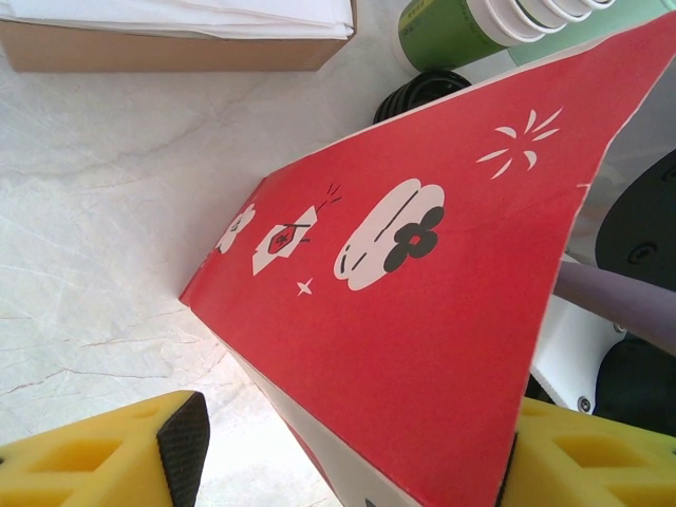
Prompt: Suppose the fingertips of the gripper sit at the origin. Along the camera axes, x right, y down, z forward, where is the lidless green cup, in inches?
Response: (3.3, -8.1, 8.9)

